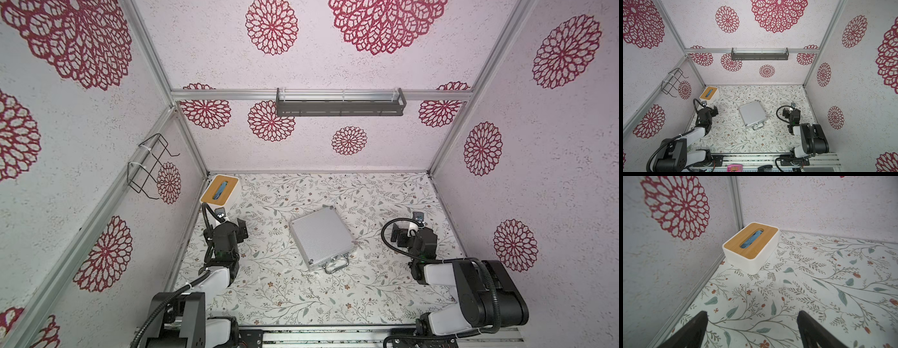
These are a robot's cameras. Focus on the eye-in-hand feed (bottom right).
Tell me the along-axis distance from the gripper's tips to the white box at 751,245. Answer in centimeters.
That'd be 20.5 cm.
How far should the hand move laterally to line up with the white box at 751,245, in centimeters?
My estimate is 1.3 cm left.
